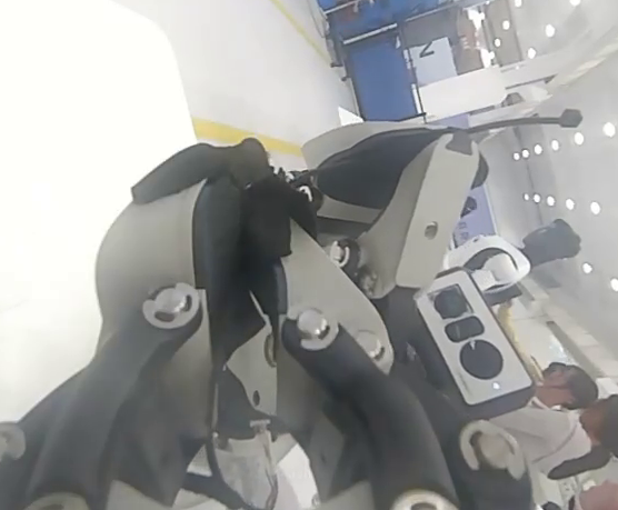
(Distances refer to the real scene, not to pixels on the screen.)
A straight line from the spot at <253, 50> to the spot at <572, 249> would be 232.3 centimeters long.
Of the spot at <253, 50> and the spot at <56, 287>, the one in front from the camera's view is the spot at <56, 287>.
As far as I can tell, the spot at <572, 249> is 260.5 centimeters from the camera.
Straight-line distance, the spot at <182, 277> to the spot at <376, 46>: 643.8 centimeters.
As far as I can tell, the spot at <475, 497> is 7.8 centimeters from the camera.
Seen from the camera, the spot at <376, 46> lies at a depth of 593.5 centimeters.
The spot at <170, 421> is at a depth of 9.0 centimeters.
